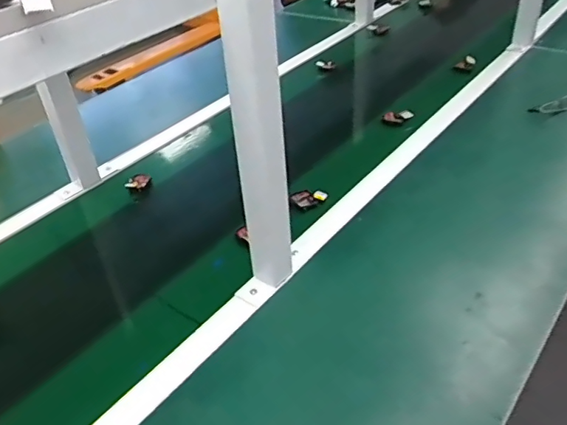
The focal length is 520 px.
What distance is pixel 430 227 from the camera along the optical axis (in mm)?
762

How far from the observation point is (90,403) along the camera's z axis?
0.571 metres

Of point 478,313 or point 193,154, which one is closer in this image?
point 478,313

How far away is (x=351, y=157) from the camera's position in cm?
161.0

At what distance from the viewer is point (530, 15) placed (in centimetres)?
111.5

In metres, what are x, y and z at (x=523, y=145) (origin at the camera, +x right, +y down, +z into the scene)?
(0.394, -0.110, 0.882)

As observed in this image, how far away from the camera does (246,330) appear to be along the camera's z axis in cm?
59.1

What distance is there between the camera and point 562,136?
2.991ft

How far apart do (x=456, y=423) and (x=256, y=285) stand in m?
0.282

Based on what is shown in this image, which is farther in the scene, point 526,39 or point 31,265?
point 526,39

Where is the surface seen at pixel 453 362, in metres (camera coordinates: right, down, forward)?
(0.190, 0.168, 0.595)

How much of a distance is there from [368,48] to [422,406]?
108.8cm

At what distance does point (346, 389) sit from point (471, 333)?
0.164 metres

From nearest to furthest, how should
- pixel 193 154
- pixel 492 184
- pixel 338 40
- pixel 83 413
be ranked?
1. pixel 83 413
2. pixel 492 184
3. pixel 193 154
4. pixel 338 40

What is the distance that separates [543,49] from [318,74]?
1.578 feet

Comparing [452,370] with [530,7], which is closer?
[452,370]

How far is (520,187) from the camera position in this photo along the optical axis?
799 millimetres

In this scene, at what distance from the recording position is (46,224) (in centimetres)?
81.2

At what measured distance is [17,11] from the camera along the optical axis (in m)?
0.350

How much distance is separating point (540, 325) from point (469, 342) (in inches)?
3.18

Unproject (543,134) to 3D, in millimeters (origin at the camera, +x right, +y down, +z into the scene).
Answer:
(439, -132, 912)

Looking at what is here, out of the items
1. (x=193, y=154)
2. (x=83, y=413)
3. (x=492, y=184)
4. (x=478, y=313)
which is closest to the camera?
(x=83, y=413)

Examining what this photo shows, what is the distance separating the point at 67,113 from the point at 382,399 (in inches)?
25.25
